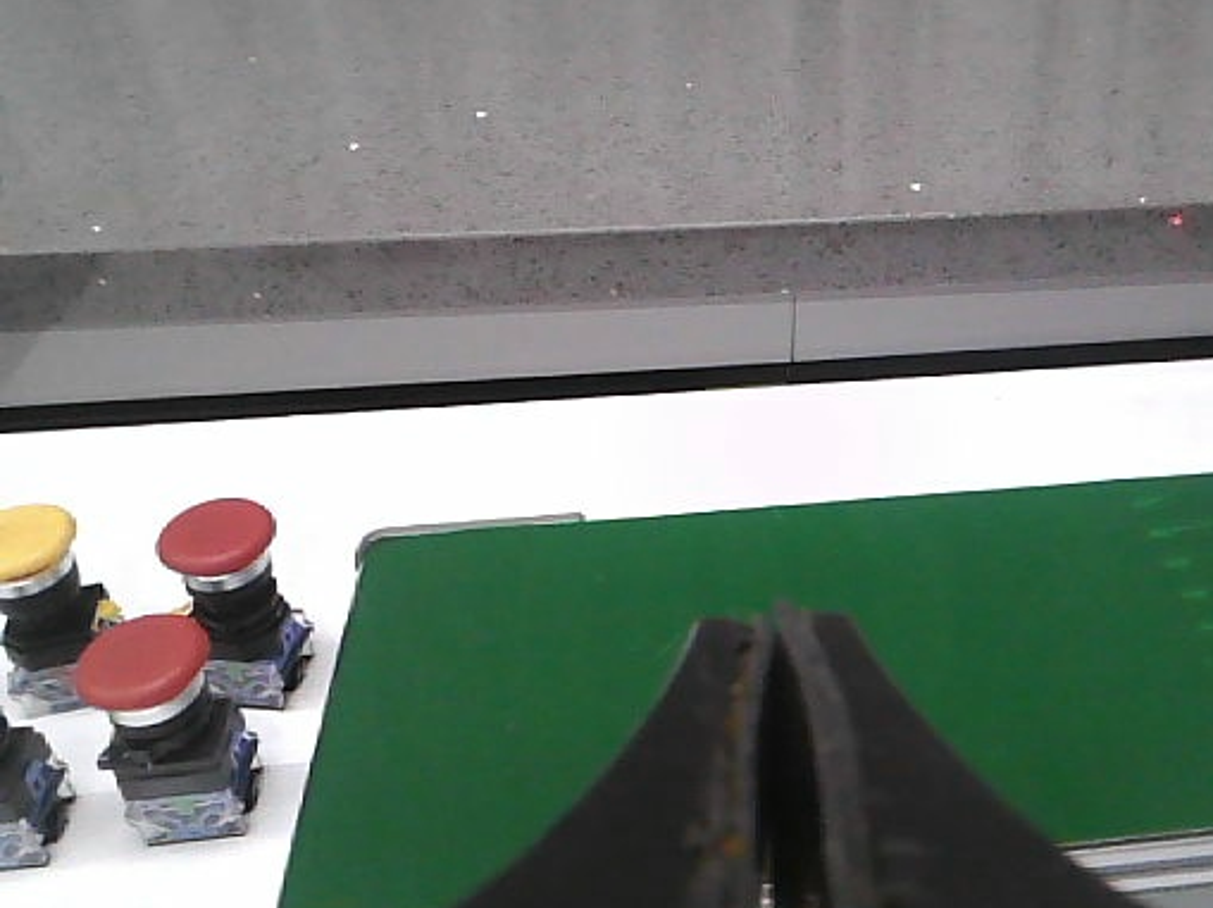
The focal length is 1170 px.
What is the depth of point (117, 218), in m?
0.564
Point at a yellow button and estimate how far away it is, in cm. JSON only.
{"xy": [34, 530], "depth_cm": 41.1}
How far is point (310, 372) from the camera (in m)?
0.596
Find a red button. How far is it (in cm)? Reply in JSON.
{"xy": [215, 537], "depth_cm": 40.6}
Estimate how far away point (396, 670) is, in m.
0.365
